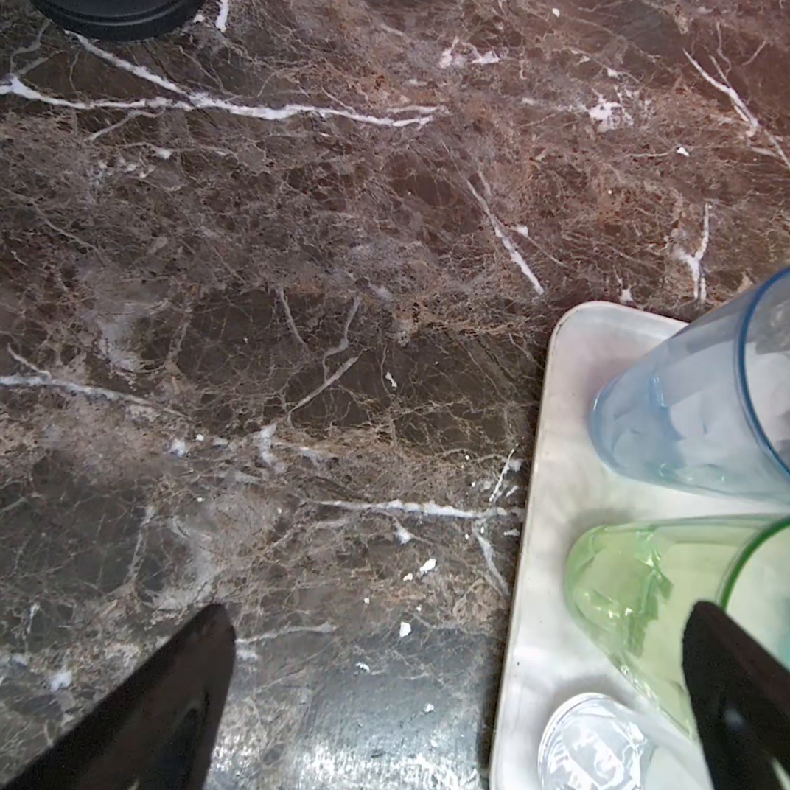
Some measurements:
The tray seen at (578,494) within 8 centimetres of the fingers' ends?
no
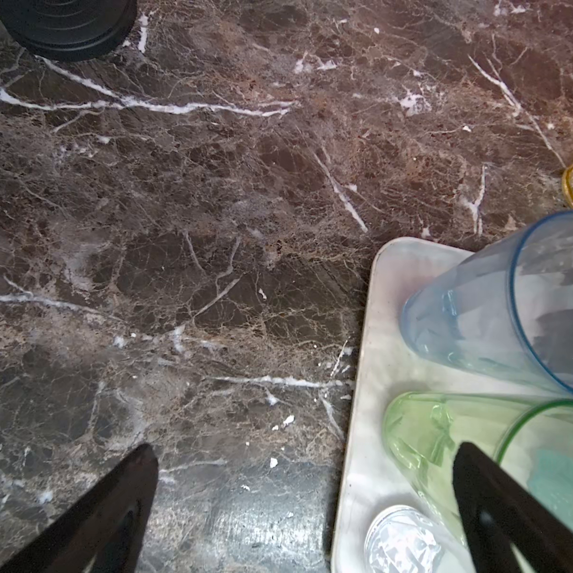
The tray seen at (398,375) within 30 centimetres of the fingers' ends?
yes
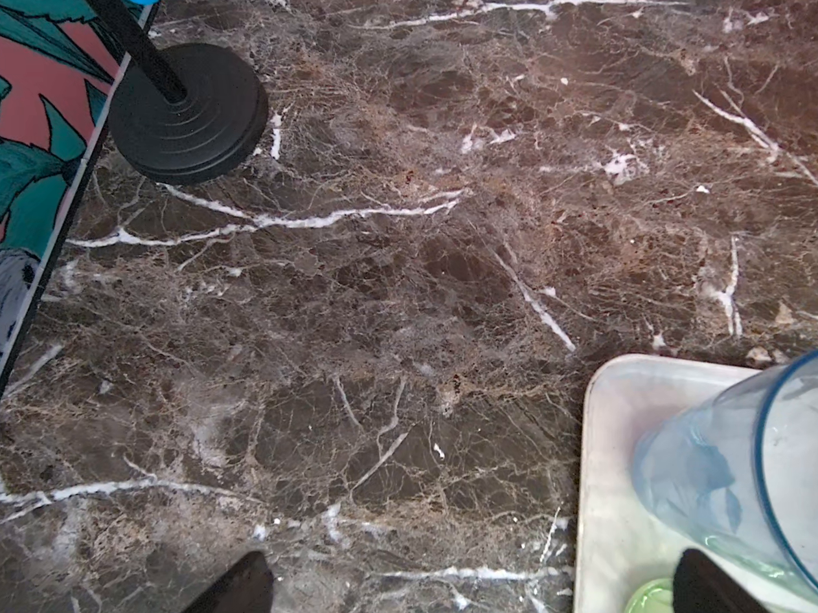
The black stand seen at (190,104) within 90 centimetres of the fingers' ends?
yes
